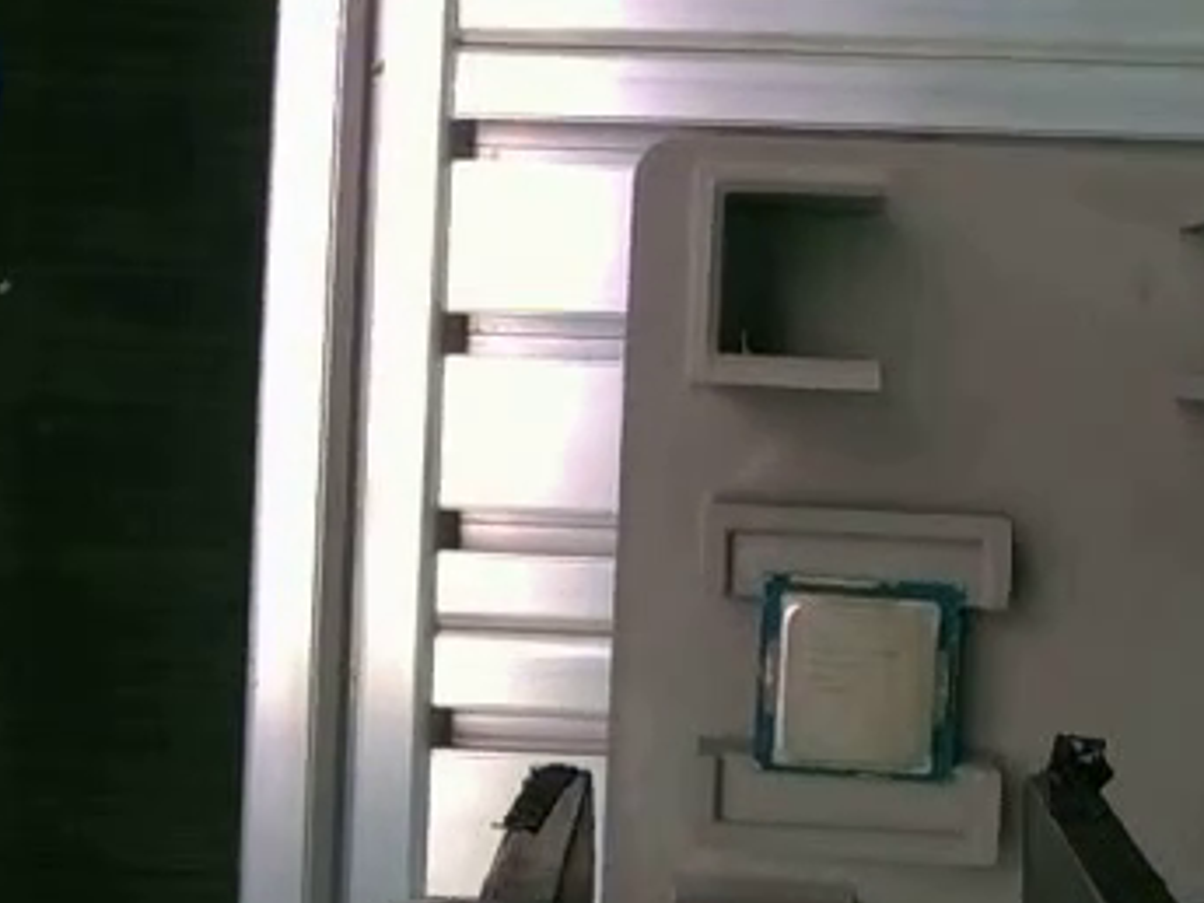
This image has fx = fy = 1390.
Suppose the image is cut in two down the middle and only the left piece is saved. Is the grey fixture near (1184, 575) in the saved piece?
(A) yes
(B) no
=> B
If you reflected this image in a mirror held along its bottom edge, would the reflection show the cpu near (855, 680) to the left or right of the grey fixture near (1184, 575)?
(A) left
(B) right
=> A
Moving the cpu near (855, 680) which way, left or right, would make it less off-centre in the picture?
(A) right
(B) left
=> B
